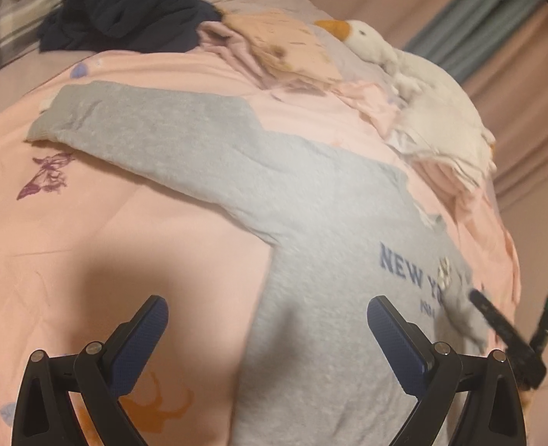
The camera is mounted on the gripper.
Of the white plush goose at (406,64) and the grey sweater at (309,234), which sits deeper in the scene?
The white plush goose, it's more distant.

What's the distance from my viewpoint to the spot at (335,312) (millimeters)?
It's 184mm away.

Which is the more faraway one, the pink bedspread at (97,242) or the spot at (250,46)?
The more distant is the spot at (250,46).

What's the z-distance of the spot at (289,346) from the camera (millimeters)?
About 153mm from the camera.

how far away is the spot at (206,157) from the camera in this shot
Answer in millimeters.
200mm from the camera.

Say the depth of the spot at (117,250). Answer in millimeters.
131mm from the camera.

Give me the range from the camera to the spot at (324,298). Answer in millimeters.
About 186mm from the camera.

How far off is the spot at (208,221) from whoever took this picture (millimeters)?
It's about 174mm away.

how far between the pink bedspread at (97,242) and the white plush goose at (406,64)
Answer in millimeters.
Around 949mm, point to point.

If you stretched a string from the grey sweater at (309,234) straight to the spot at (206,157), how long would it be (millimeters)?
115mm or so.

